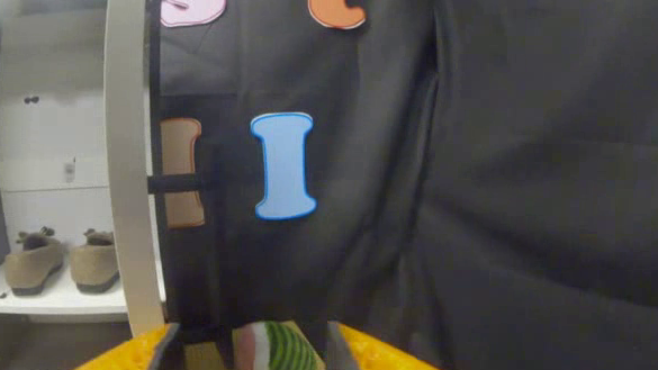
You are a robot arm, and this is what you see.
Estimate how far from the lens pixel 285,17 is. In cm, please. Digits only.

88.6

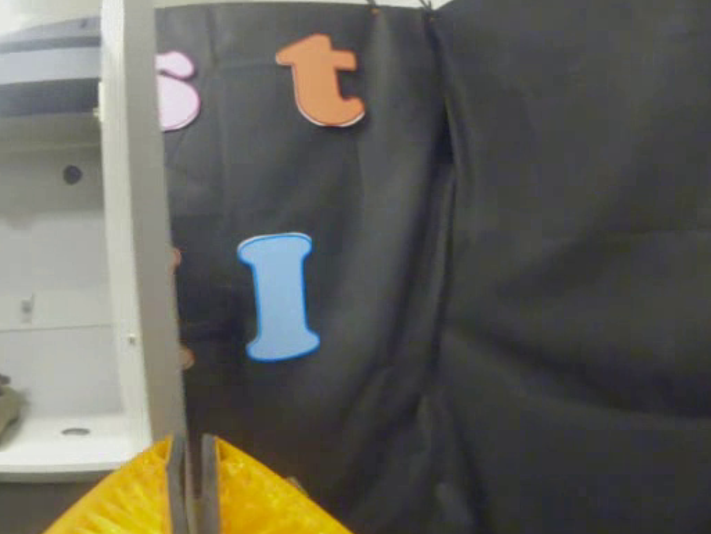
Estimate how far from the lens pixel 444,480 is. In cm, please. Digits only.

101.9

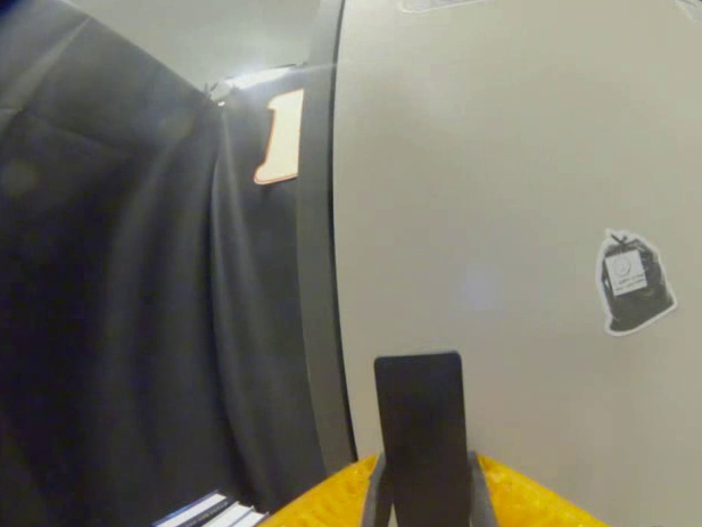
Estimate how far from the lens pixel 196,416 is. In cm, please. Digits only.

75.3

